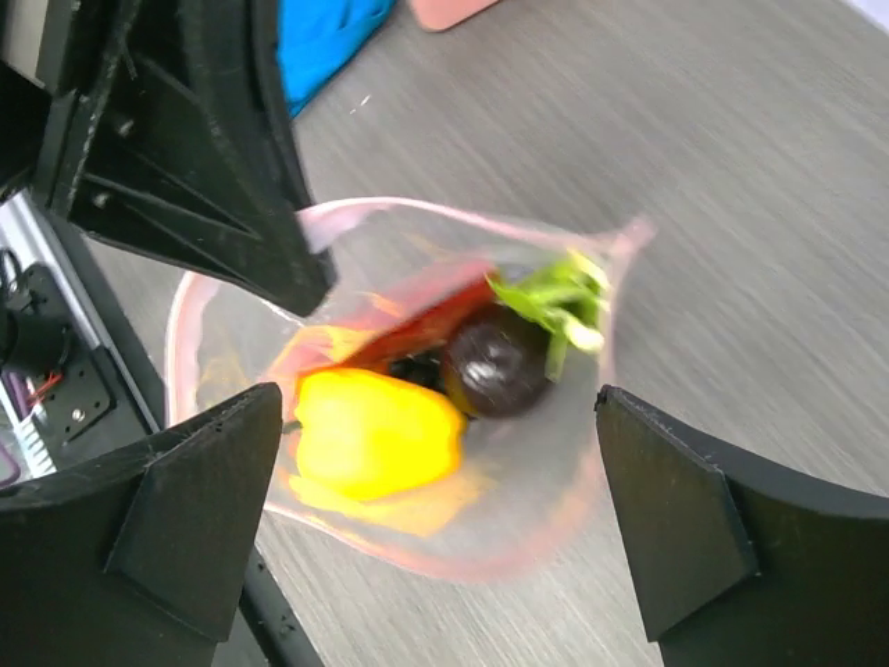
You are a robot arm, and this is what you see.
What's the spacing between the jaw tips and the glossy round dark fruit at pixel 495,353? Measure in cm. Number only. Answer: 13.7
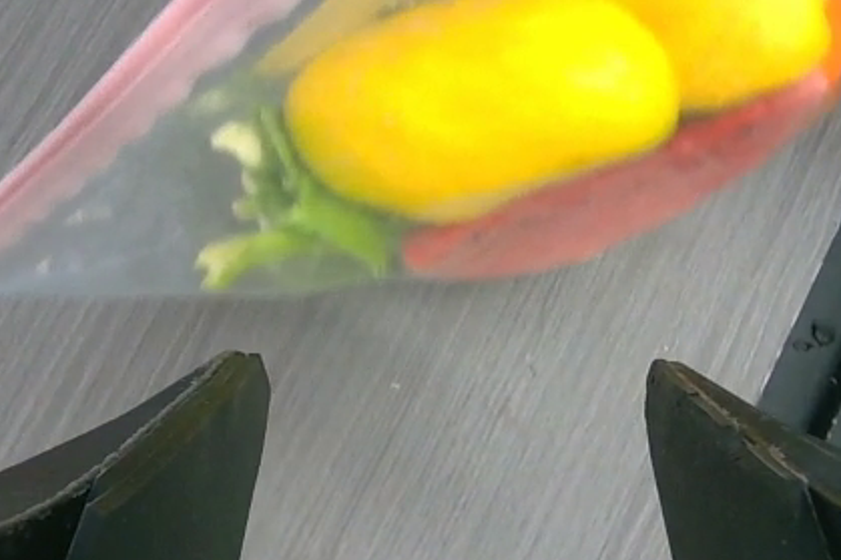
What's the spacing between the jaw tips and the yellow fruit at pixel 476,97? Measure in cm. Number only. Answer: 9.3
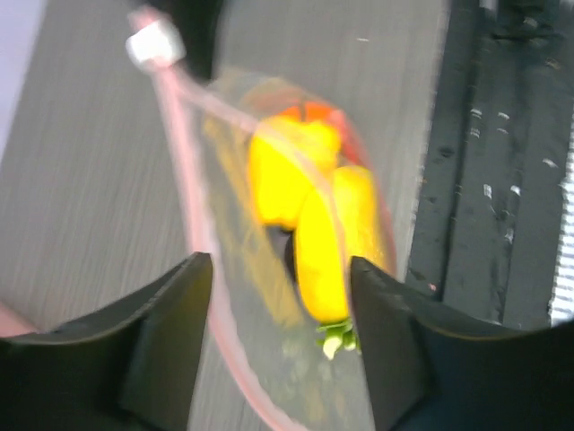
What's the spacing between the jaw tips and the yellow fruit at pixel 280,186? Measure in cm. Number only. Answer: 13.6
